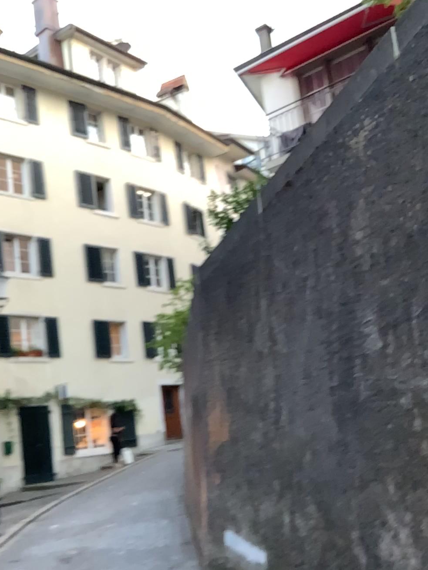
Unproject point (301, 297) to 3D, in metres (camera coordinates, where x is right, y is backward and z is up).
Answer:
(0.49, -3.93, -0.07)

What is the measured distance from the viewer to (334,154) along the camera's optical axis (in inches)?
144

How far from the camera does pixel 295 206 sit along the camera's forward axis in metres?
4.15

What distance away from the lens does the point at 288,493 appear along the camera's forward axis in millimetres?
3971

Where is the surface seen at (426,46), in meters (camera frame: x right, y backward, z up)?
(0.85, -2.86, 0.95)

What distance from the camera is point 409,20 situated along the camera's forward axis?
3000 millimetres

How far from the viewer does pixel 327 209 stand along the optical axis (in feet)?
12.1

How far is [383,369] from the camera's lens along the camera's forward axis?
3.05 meters

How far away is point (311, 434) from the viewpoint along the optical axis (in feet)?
12.2

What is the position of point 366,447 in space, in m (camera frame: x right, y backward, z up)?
(0.70, -3.14, -0.74)

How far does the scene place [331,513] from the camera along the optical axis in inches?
136

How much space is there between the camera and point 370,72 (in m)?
3.29
